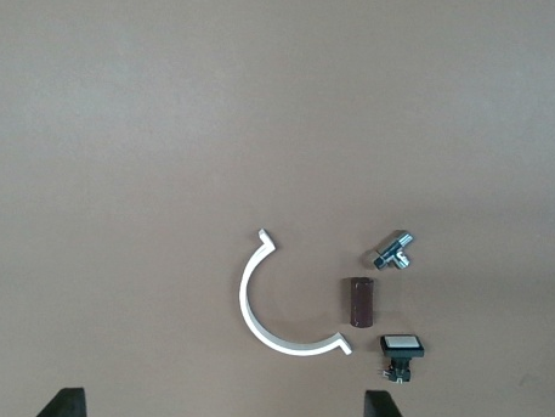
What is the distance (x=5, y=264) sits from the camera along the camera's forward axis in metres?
0.63

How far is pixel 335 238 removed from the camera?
0.62 m

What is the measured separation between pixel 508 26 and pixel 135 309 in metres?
0.59

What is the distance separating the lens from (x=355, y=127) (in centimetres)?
59.8

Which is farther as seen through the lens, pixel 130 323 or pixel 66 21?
pixel 130 323

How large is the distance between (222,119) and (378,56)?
20.4 cm

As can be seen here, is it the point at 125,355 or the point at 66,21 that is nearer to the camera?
the point at 66,21

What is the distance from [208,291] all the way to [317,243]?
6.31 inches

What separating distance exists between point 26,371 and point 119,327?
16.0 centimetres

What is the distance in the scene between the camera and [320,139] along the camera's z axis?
0.60 meters

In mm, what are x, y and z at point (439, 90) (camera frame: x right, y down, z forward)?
(196, -143, 592)

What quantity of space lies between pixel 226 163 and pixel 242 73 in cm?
11.2

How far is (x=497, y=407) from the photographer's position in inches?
25.41

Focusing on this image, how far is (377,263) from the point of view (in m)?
0.60

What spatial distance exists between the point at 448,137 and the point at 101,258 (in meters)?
0.48

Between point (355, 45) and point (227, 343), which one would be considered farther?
point (227, 343)

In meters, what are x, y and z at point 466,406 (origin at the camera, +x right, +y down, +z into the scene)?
(0.262, 0.274, 0.646)

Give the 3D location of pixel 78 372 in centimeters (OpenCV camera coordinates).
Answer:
(-28.7, 23.6, 64.8)

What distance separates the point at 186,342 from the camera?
0.64m

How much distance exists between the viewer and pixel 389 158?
603mm

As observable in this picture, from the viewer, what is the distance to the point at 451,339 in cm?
63.3
